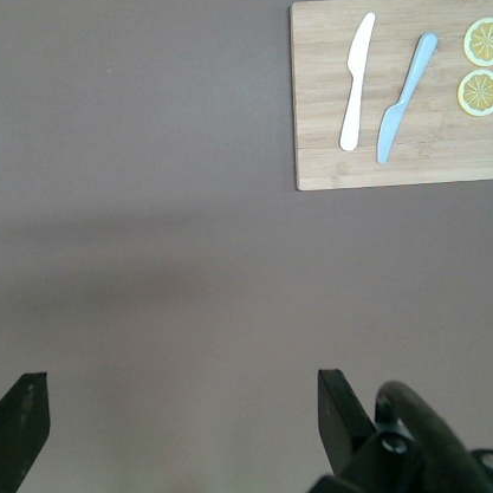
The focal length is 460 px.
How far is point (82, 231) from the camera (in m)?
0.623
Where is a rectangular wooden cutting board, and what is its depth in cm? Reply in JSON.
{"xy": [442, 144], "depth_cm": 60.0}
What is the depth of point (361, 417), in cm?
11.5
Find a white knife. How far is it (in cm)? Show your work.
Pixel: (358, 50)
Endpoints: (345, 150), (364, 17)
Span in the image = √((364 - 345)² + (150 - 17)²) = 134 px
True span ≈ 16.9 cm
Distance = focal length · true span / span in the image = 460 · 16.9 / 134 = 58.0 cm
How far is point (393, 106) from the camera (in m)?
0.592
